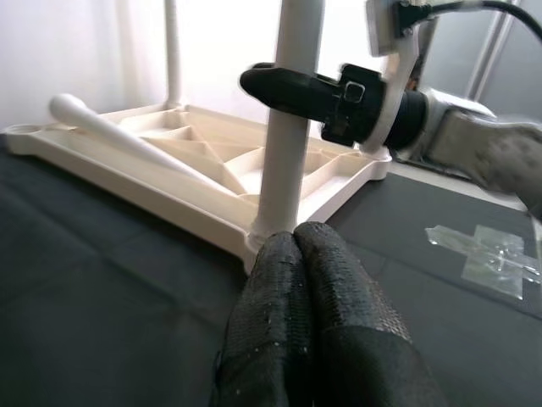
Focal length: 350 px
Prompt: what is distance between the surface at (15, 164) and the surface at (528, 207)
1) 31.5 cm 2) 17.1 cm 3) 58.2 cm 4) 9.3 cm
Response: 3

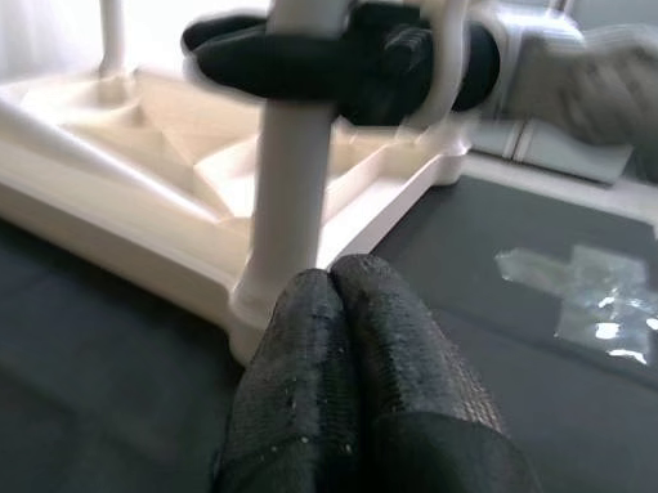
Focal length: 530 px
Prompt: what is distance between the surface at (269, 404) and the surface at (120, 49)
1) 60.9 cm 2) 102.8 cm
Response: 1

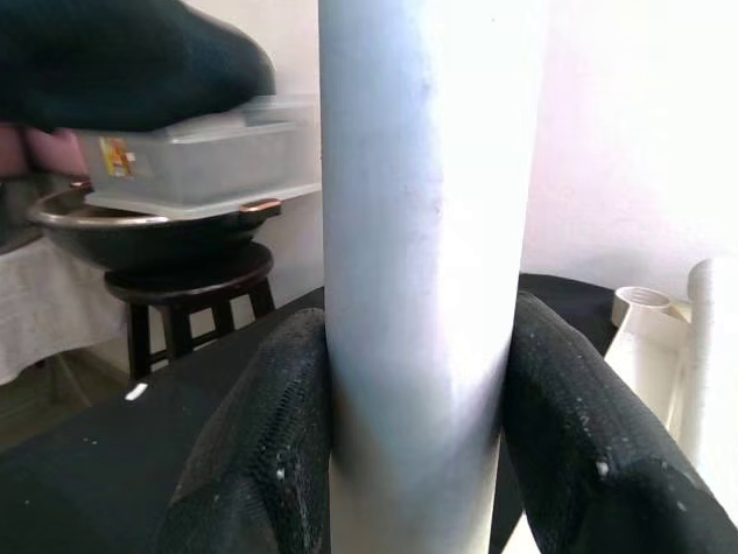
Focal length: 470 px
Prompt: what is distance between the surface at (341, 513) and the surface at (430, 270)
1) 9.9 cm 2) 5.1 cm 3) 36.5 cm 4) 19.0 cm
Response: 2

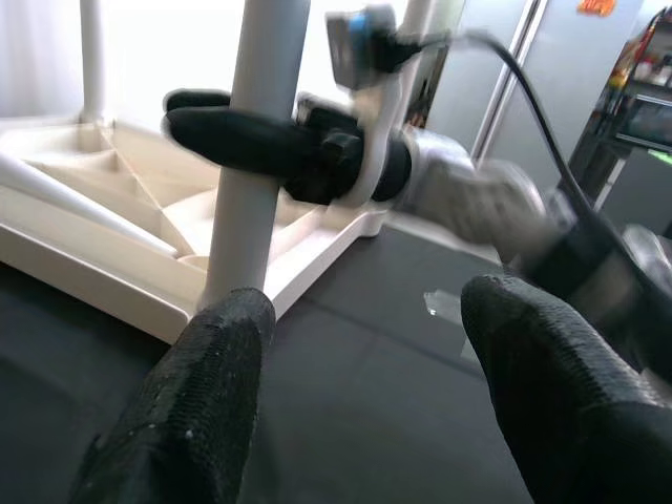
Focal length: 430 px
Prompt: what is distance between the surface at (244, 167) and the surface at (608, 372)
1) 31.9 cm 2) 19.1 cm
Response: 2

